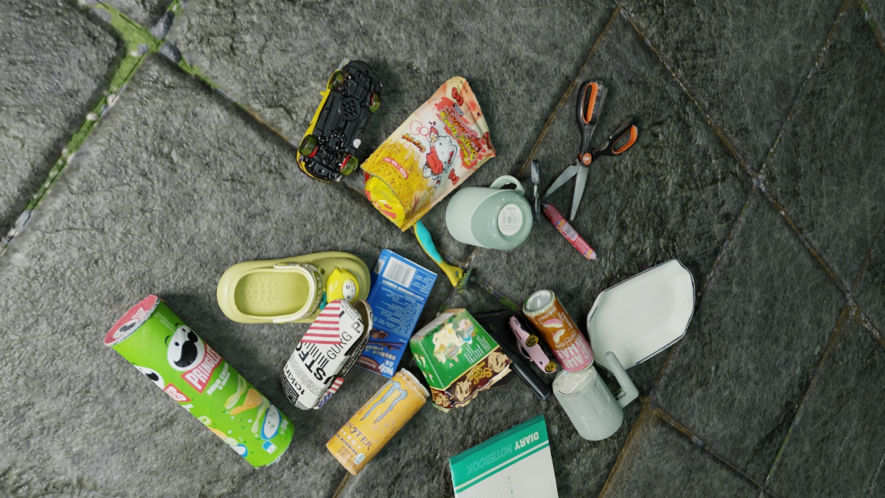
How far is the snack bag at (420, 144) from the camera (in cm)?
85.0
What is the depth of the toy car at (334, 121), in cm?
78.0
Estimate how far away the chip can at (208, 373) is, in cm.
72.6
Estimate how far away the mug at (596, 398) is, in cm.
104.7
